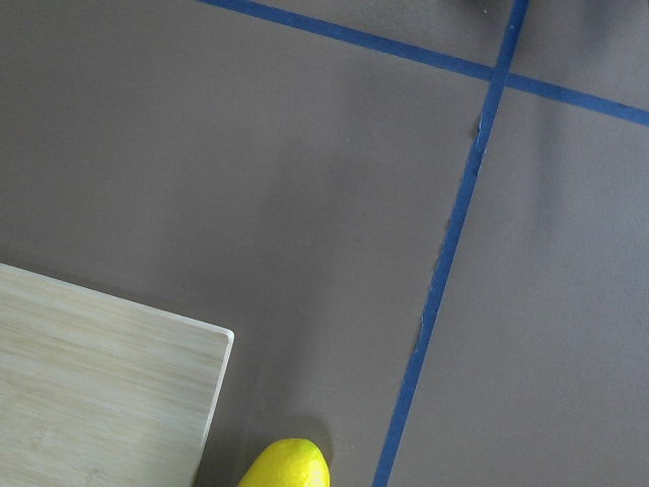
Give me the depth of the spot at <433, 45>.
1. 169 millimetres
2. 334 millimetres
2.
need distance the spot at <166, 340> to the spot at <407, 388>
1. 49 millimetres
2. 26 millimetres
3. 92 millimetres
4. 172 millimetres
4.
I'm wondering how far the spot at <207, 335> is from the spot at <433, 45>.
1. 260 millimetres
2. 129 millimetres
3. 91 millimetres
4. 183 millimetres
1.
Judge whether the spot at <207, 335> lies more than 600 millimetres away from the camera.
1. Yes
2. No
2.
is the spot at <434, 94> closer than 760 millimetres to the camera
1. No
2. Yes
2.
